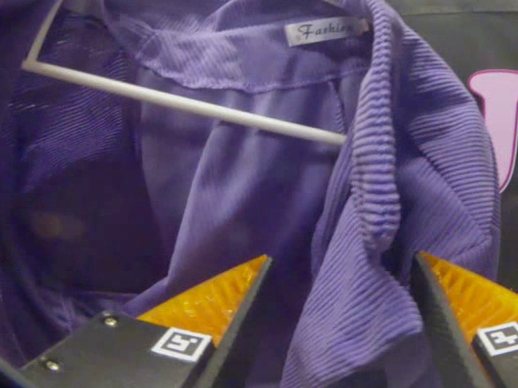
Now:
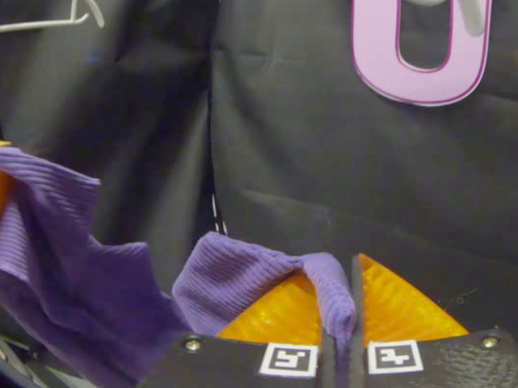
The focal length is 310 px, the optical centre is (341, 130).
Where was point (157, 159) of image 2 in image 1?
hidden
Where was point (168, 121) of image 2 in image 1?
hidden
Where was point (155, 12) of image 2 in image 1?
hidden
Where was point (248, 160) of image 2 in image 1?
hidden
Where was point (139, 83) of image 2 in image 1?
hidden
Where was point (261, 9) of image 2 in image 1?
hidden
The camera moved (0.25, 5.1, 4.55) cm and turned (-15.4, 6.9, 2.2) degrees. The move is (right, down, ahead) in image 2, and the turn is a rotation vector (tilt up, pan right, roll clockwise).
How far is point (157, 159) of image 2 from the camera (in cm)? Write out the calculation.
Match in image 1: hidden, so can't triangulate
Depth by eye ≈ 59.9 cm
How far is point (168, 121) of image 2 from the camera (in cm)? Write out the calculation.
Match in image 1: hidden, so can't triangulate
Depth by eye ≈ 61.0 cm
